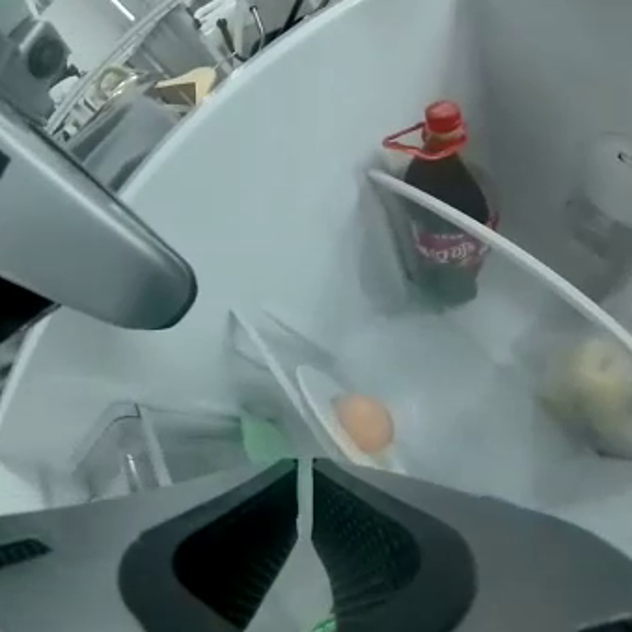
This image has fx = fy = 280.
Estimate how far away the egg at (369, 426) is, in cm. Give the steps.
Real span ≈ 6.1 cm
Opposite edges: (347, 395), (386, 448)
Span in pixels = sqrt((386 - 347)^2 + (448 - 395)^2) = 66 px
Depth = focal length * real span / span in pixels = 280 * 6.1 / 66 = 25.9 cm
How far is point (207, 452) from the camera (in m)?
0.42
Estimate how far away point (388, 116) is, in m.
0.23
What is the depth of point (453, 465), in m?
0.38
